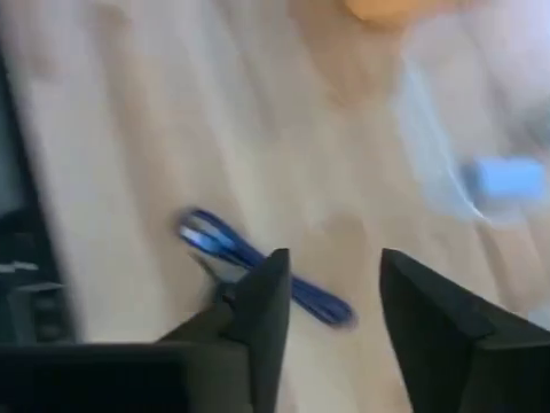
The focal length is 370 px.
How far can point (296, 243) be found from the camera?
0.29 metres

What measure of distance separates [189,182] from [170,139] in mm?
39

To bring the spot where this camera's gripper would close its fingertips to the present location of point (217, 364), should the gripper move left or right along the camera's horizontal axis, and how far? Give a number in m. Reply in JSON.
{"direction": "left", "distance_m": 0.026}

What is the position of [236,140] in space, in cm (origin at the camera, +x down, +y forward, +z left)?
(-5.2, 30.0, 3.0)

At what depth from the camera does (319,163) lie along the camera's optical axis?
0.29 metres

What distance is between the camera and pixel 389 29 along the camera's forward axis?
1.005 ft

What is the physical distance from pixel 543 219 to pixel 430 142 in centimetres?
11.1

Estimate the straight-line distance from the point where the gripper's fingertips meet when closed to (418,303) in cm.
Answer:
3.2

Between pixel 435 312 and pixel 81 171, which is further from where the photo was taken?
pixel 81 171

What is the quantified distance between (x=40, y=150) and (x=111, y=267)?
0.11m

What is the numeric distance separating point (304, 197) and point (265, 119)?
70 millimetres

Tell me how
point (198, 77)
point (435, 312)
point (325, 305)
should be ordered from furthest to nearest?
point (198, 77) → point (325, 305) → point (435, 312)

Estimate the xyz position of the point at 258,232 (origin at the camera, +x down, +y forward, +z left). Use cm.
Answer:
(2.0, 29.0, 1.2)

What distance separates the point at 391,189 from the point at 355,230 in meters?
0.04

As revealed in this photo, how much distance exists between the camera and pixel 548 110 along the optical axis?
0.961 feet

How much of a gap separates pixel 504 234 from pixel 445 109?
11.2cm

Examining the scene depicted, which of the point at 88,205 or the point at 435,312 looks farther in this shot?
the point at 88,205

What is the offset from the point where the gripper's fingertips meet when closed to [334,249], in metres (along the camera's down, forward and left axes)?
(0.015, 0.178, -0.026)

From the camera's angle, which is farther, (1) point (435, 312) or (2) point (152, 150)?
(2) point (152, 150)

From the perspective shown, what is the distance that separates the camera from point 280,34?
1.013 feet

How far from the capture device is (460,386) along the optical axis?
63 millimetres

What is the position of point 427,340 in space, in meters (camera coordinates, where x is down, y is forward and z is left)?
(0.027, 0.074, -0.031)

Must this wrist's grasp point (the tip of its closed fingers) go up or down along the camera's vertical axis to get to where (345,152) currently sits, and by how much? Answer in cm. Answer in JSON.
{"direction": "up", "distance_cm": 6.2}

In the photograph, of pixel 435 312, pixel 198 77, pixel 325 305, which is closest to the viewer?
pixel 435 312

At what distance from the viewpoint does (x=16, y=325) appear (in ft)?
0.80

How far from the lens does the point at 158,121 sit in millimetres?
305

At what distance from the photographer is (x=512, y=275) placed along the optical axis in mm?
278
